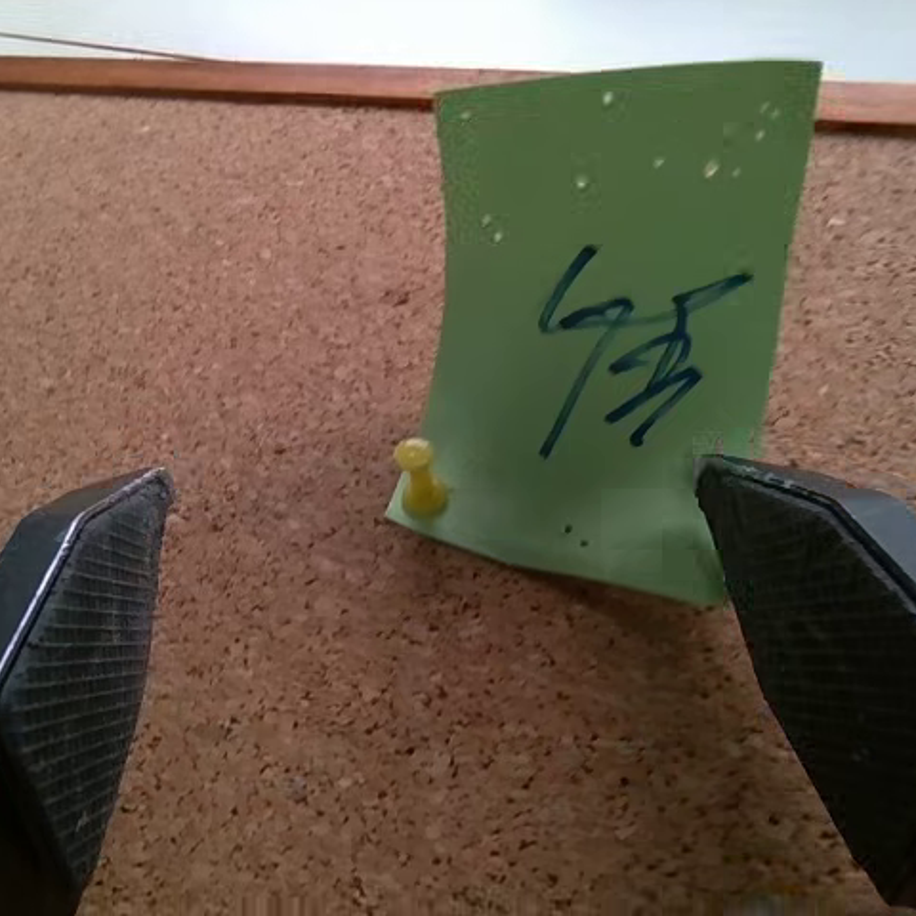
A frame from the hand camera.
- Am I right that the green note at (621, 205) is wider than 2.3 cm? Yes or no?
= yes
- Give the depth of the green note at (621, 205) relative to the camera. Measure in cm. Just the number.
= 10.1
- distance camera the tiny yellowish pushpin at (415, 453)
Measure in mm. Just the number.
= 115
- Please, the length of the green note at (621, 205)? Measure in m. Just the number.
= 0.069
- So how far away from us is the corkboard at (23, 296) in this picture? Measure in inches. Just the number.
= 6.9
